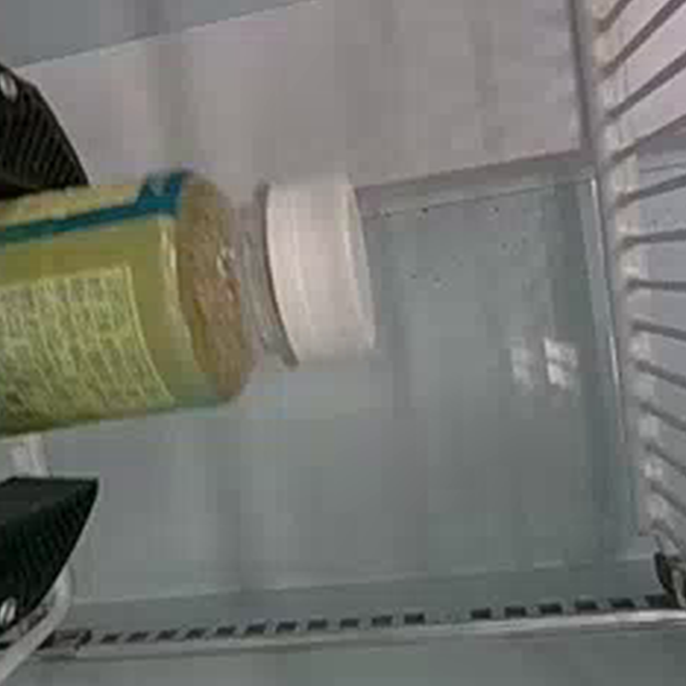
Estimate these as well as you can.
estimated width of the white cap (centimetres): 1.9
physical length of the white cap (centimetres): 3.8
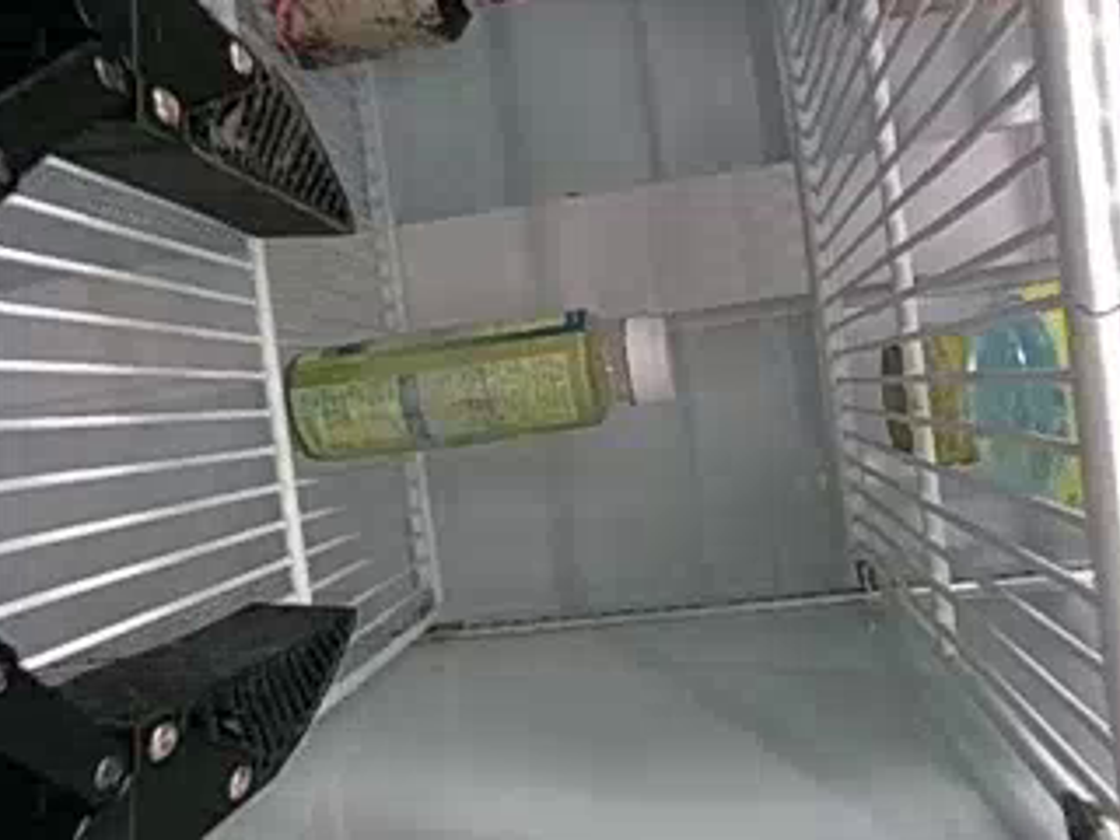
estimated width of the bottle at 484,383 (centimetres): 5.3
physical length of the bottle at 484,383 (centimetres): 17.7
